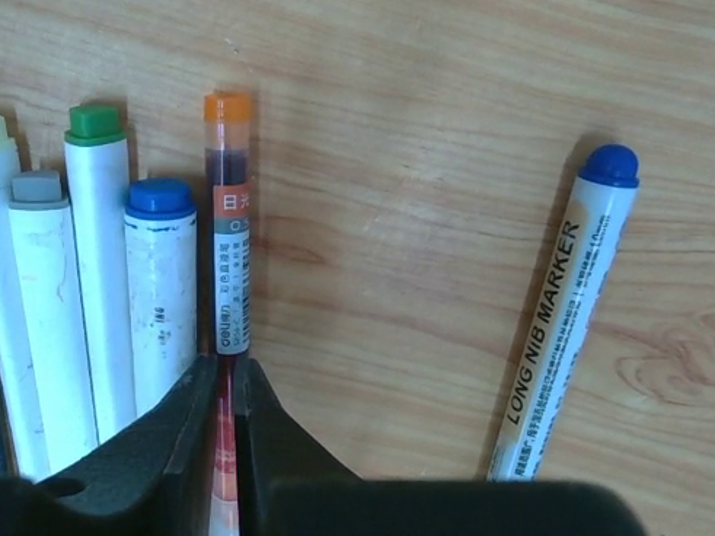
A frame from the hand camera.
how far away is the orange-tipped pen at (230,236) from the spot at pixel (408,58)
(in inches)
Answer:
2.0 inches
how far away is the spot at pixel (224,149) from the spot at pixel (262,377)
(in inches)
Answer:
1.9 inches
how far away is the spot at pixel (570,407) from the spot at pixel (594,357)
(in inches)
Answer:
0.6 inches
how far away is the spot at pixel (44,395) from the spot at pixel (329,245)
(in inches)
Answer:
3.1 inches
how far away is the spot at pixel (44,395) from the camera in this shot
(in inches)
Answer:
5.5 inches
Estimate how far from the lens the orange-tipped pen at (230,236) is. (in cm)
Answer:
13.1 centimeters
